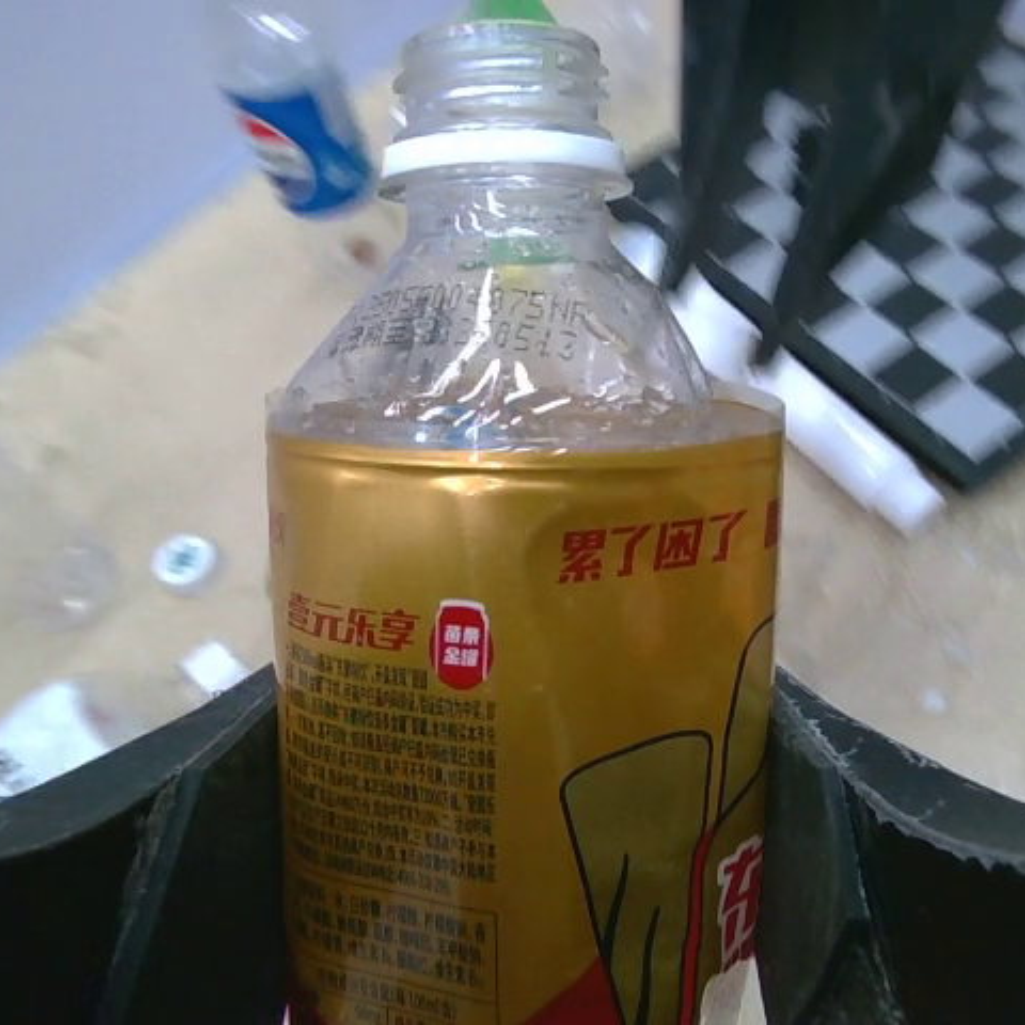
distance from camera to the blue label @ <310, 148> (inches): 17.7
breadth of the blue label @ <310, 148> (inches): 2.3
